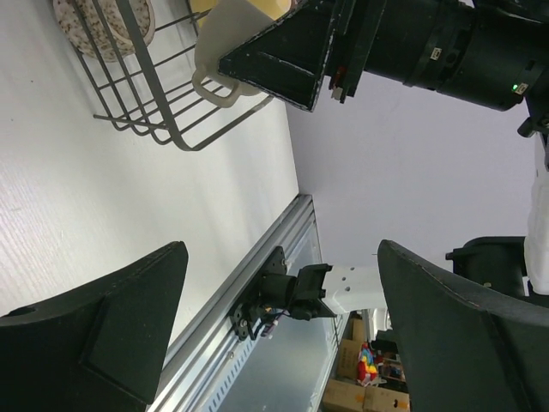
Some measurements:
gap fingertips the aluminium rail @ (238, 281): 43.9 cm.
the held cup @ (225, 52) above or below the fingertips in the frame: Above.
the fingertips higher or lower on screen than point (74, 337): Higher.
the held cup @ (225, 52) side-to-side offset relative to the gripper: Left: 4.2 cm.
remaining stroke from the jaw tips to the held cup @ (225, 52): 16.1 cm.
